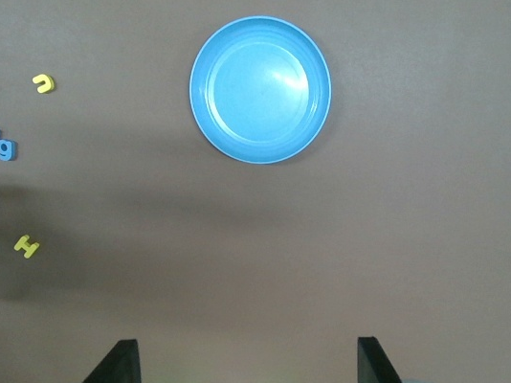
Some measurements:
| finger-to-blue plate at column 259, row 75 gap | 44 centimetres |
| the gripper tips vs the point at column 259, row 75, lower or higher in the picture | lower |
